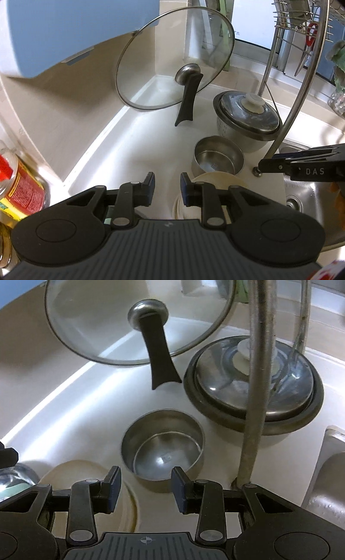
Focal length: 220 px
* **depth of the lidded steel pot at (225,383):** 10.6 in
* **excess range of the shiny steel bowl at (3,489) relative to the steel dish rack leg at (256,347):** 7.1 in
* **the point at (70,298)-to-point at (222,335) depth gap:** 4.3 in
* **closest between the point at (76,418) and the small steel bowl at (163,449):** the small steel bowl at (163,449)
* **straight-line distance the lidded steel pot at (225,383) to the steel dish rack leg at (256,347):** 5.8 in
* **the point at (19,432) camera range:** 13.8 in
